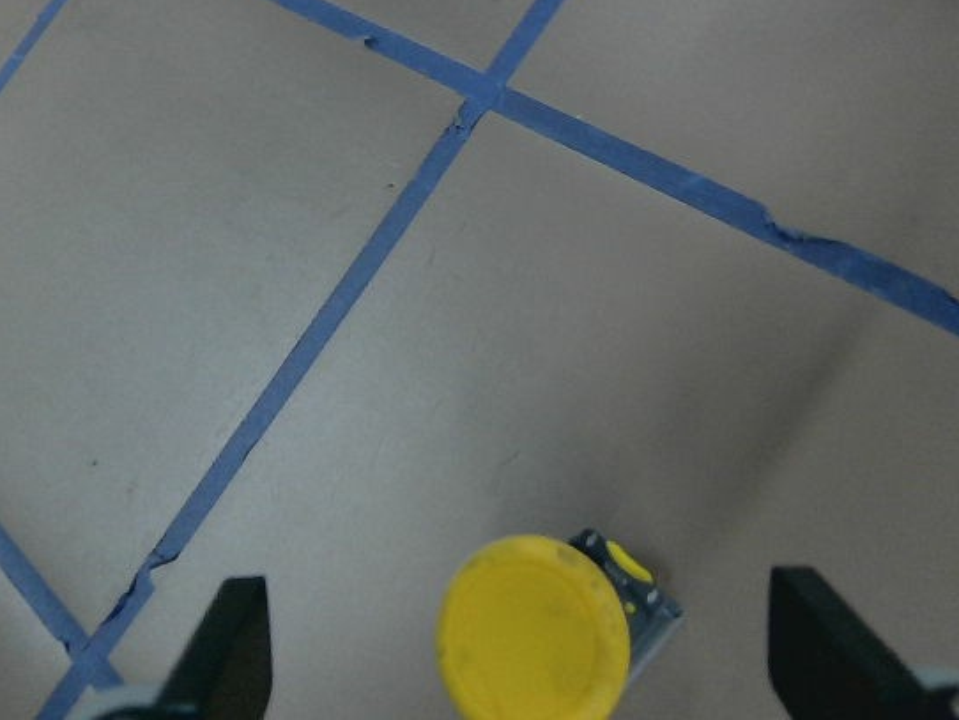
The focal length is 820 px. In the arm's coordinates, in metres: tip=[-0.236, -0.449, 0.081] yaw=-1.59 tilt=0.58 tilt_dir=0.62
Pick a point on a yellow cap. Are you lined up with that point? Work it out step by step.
Yellow cap: at (533, 639)
Going straight down, the gripper lands at: (514, 597)
Gap right in the picture ≈ 0.004 m
Gap up in the picture ≈ -0.008 m
Picture right, in the arm's axes = (cos(yaw), sin(yaw)) = (cos(-1.59), sin(-1.59)) = (-0.019, -1.000)
Picture up, in the arm's axes = (-sin(yaw), cos(yaw)) = (1.000, -0.019)
Move = gap right × picture right + gap up × picture up = 0.004 × (-0.019, -1.000) + (-0.008) × (1.000, -0.019) = (-0.008, -0.004) m
Target = tip + move = (-0.236, -0.449) + (-0.008, -0.004) = (-0.244, -0.453) m
Distance to move = √((-0.008)² + (-0.004)²) = 0.009 m
Lined up (within 0.02 m)? 0.009 < 0.02, so yes
